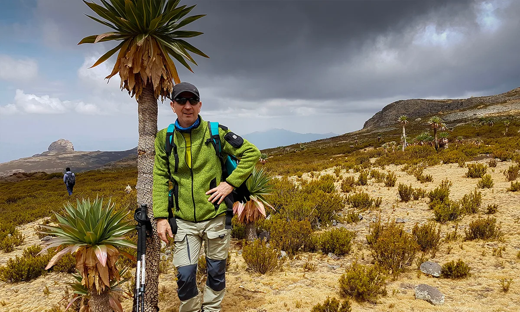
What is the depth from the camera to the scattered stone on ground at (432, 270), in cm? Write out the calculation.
Opposite edges: (420, 265), (441, 271)
Real size parallel to the image plane ~ 39.7 cm
Size in pixels = sqrt((441 - 420)**2 + (271 - 265)**2) = 22 px
Focal length ~ 250 px
Depth = focal length * real size / size in pixels = 250 * 39.7 / 22 = 451.1 cm
